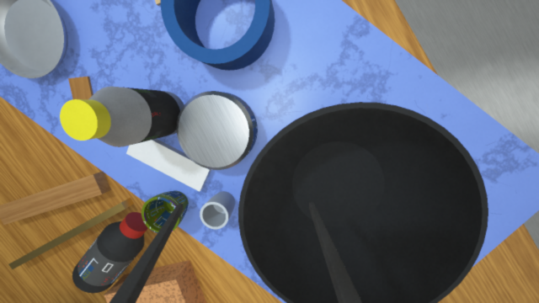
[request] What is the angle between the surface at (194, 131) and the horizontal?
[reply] 0 degrees.
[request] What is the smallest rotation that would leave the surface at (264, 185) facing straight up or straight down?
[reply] 65 degrees.
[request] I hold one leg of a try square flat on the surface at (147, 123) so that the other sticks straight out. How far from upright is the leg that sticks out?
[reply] 89 degrees.
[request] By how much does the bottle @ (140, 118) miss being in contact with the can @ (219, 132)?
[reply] 0.4 cm.
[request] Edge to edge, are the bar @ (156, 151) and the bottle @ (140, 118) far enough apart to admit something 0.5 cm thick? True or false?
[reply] True.
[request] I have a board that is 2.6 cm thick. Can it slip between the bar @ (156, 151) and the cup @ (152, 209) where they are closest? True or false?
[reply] False.
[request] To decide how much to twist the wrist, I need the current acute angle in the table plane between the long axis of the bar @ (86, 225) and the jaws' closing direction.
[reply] 29 degrees.
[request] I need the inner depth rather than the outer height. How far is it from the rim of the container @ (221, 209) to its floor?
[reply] 3.2 cm.
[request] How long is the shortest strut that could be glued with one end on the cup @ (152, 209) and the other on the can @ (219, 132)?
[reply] 5.1 cm.
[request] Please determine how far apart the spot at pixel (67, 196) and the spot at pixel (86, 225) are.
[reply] 4.5 cm.
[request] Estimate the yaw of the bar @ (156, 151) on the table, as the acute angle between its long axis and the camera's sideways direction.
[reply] 26 degrees.
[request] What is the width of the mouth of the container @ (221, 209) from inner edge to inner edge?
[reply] 2.7 cm.
